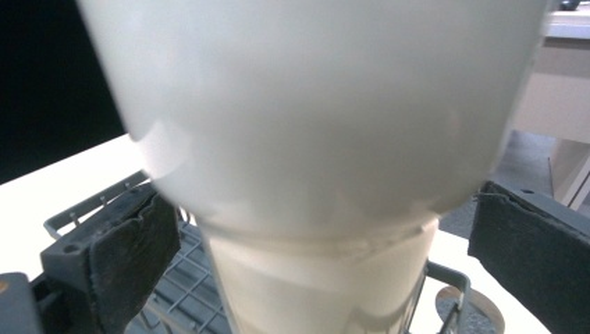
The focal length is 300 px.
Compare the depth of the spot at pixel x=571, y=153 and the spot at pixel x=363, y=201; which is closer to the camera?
The spot at pixel x=363, y=201
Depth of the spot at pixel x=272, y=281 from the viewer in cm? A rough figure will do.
8 centimetres
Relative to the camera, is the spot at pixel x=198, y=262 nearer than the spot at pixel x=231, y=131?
No
